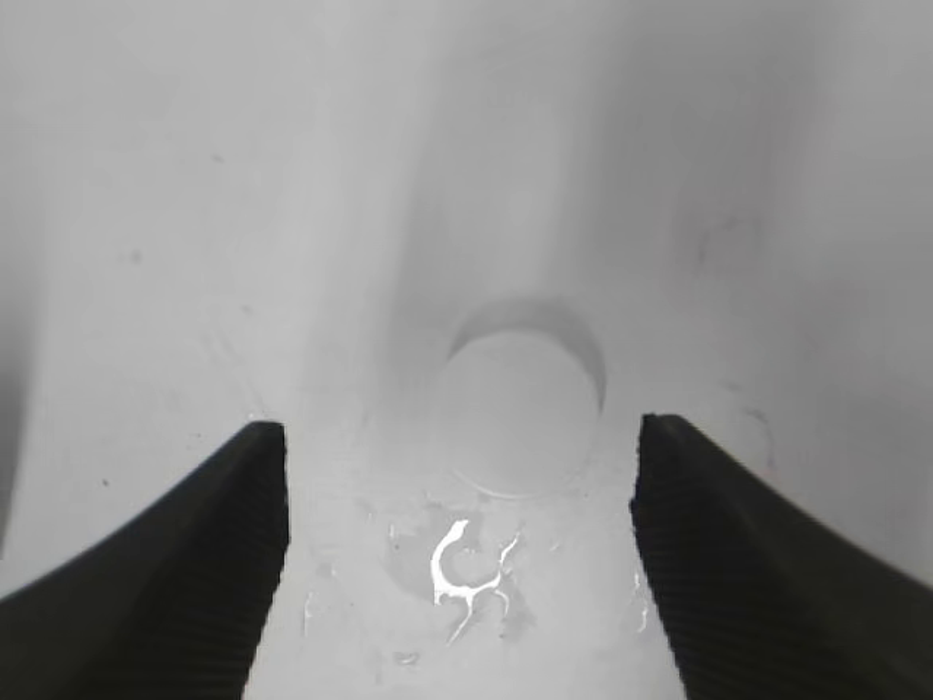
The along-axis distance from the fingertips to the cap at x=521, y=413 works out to 1.8 inches.
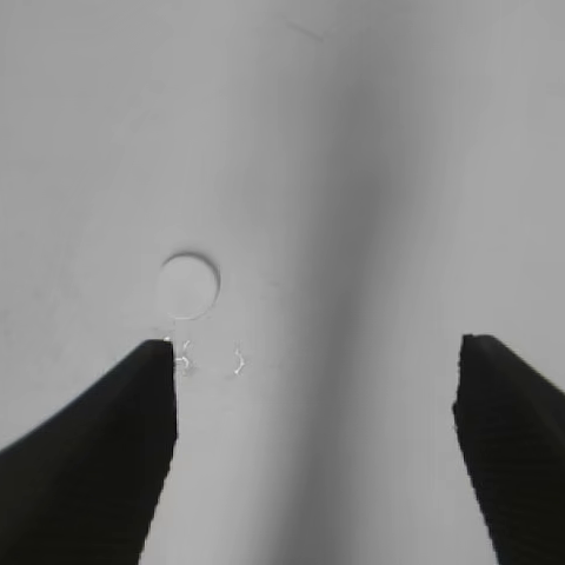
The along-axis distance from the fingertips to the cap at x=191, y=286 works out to 8.7 inches.
